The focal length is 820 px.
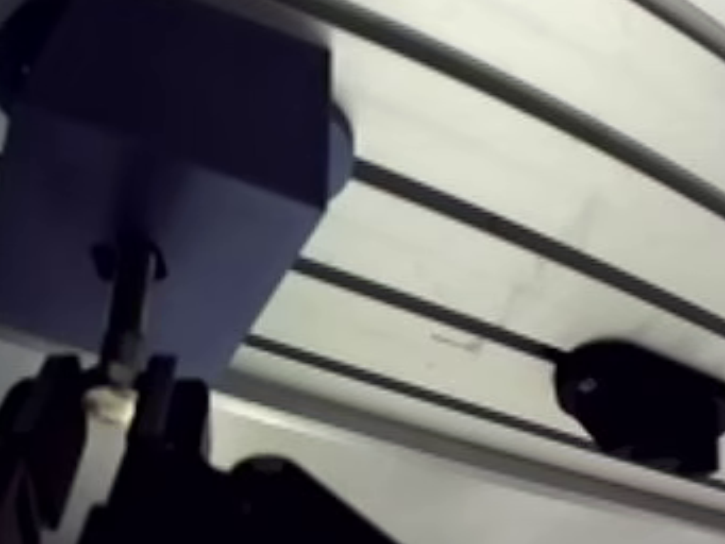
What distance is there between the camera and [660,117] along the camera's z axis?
248 mm

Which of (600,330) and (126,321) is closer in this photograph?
(126,321)

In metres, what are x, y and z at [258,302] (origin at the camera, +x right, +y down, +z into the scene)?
(-0.027, 0.008, 0.208)

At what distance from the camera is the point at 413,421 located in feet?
1.228

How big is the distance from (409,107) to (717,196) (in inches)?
4.81

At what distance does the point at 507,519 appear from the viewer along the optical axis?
16.60 inches

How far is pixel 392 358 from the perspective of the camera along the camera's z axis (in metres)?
0.338

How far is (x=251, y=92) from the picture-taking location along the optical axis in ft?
0.661

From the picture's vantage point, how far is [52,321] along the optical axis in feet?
0.696

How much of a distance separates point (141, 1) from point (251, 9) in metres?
0.032

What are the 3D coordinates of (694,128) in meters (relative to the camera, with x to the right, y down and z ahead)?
(0.110, -0.047, 0.250)

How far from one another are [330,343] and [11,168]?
17.9cm

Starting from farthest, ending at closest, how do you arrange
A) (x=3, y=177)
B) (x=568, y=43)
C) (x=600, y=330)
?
(x=600, y=330), (x=568, y=43), (x=3, y=177)

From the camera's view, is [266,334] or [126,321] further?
[266,334]

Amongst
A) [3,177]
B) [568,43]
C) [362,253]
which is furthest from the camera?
[362,253]

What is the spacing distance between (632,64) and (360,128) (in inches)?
3.45

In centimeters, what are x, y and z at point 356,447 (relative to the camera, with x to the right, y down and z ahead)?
(-0.2, 8.1, 37.0)

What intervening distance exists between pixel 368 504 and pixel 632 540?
0.168 m

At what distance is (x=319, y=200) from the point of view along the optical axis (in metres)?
0.186

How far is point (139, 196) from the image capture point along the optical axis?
18.1 centimetres

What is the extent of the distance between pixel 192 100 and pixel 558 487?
298mm

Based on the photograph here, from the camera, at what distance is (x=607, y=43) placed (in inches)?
9.02

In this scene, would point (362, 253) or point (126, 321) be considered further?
point (362, 253)
